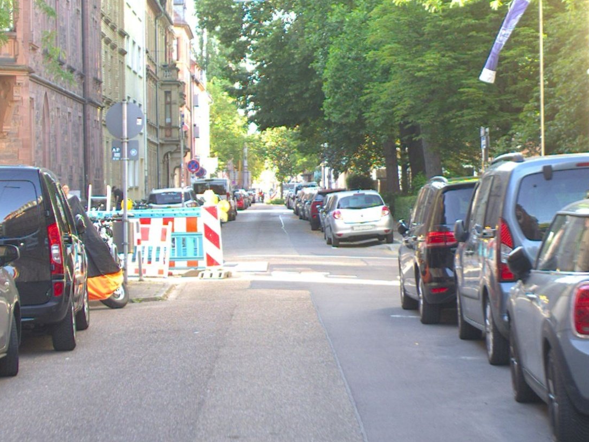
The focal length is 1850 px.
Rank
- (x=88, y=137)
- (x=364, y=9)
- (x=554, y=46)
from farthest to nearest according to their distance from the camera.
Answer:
(x=364, y=9)
(x=88, y=137)
(x=554, y=46)

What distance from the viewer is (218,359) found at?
16.3 m

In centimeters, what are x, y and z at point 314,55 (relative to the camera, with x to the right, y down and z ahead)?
(84, -688, 7722)

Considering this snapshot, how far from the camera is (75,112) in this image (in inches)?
2293

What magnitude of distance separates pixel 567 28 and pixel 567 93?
4753 millimetres

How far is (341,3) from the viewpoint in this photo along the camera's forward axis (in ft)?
219

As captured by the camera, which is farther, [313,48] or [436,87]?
[313,48]

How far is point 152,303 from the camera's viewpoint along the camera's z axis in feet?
81.3

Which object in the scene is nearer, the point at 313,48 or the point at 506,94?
the point at 506,94

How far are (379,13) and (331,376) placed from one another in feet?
165

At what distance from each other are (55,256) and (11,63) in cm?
3105

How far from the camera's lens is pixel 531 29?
187 ft

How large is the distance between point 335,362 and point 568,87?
35.3m

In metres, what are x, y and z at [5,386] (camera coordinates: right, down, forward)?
(-2.28, 1.30, 14.58)

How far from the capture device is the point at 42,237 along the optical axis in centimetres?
1720

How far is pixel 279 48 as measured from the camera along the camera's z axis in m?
78.9

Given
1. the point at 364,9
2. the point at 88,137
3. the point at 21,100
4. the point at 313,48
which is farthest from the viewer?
the point at 313,48

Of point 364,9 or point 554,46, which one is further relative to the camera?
point 364,9

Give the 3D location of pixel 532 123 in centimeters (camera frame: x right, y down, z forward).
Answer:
(676, -277, 5254)

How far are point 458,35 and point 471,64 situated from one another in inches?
45.0

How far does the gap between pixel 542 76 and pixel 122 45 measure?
23.0 metres

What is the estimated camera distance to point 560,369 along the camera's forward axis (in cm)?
1091

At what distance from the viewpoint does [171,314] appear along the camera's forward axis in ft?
74.0
